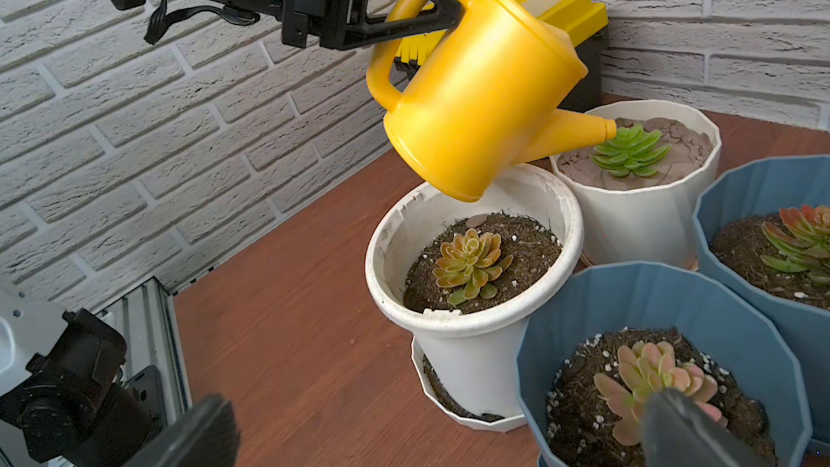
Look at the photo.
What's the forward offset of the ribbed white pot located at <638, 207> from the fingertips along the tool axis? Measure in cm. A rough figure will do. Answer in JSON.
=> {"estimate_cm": 23}
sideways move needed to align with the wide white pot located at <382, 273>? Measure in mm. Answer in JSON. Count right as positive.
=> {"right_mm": -49}
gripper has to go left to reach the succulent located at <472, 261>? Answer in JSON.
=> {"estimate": false}
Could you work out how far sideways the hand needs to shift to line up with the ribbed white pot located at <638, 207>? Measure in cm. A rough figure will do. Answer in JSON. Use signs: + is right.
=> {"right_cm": 15}
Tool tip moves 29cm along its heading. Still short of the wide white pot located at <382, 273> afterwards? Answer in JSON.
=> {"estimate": false}
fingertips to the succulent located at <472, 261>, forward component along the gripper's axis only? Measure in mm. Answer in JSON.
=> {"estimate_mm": 212}
